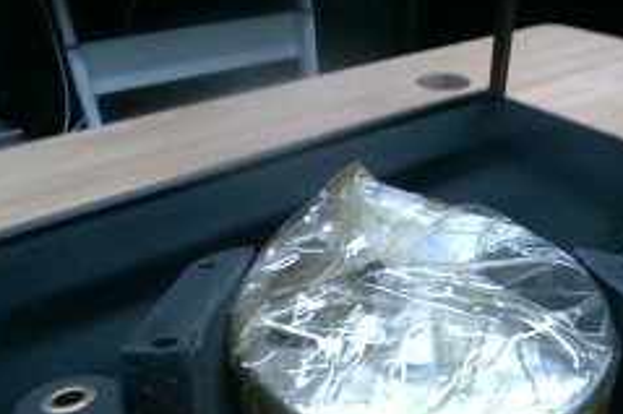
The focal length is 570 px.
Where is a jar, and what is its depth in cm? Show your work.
Location: (426, 376)
Opposite edges: (235, 367), (616, 367)
Span in the image = 616 - 235 = 381 px
Real span ≈ 5.1 cm
Depth = focal length × real span / span in the image = 570 × 5.1 / 381 = 7.6 cm
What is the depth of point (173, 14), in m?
1.435
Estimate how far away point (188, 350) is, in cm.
7.1
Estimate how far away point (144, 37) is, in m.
1.388
